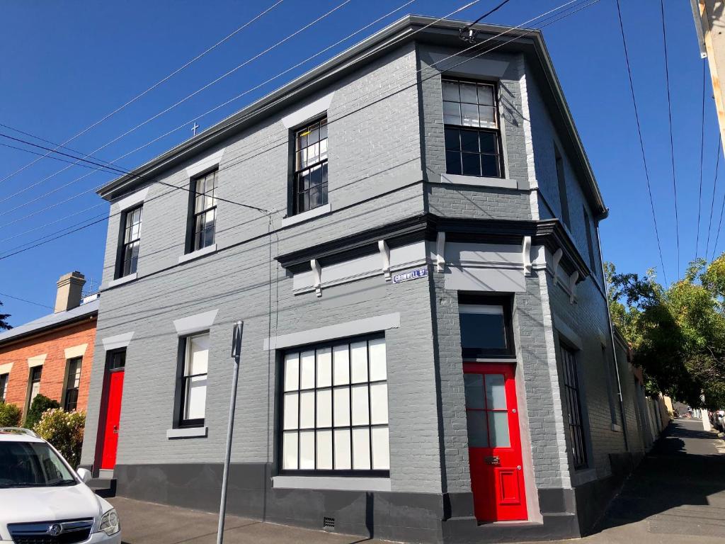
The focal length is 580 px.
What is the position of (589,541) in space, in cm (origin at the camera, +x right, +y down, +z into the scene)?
(315, 374, 802)

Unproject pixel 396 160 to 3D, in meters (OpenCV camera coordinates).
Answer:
(0.57, -1.89, 9.79)

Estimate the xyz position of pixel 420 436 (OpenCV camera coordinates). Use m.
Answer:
(0.83, 2.37, 8.33)

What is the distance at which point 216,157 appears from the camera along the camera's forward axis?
42.5 feet

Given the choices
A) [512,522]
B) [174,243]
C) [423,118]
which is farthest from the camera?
[174,243]

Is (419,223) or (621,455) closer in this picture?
(419,223)

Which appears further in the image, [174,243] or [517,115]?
[174,243]

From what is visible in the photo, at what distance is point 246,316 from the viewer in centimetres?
1115

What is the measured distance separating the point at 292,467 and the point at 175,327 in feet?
14.5

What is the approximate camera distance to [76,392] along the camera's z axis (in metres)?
16.4

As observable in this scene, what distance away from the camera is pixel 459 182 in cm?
955

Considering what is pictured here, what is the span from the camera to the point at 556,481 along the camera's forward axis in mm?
8320

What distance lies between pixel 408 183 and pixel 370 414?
12.3 feet

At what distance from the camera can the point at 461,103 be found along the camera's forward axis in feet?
33.7

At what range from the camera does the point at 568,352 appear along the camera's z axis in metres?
10.8

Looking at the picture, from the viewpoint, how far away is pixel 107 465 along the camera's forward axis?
13227mm

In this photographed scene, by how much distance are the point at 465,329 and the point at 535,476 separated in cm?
234

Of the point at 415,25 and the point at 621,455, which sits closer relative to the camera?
the point at 415,25

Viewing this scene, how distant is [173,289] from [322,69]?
5794 millimetres

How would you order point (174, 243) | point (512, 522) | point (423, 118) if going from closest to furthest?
point (512, 522) < point (423, 118) < point (174, 243)

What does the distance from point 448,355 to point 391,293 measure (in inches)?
53.6

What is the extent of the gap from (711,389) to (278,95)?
53.2 feet

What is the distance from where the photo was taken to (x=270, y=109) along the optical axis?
39.2 feet
